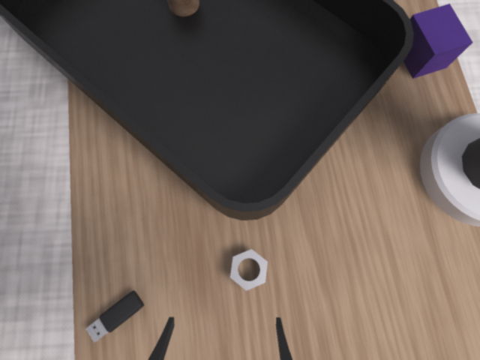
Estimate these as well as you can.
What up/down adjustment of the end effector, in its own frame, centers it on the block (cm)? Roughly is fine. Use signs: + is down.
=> -15
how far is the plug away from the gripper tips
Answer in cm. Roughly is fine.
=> 13
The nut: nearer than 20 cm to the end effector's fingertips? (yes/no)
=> yes
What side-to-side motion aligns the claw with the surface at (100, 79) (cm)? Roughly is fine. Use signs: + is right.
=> -12
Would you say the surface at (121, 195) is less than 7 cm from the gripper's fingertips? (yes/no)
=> no
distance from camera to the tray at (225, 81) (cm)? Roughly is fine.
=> 29
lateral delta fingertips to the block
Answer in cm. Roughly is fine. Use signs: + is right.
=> 16
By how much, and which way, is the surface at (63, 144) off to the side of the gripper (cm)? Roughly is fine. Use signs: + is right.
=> -15
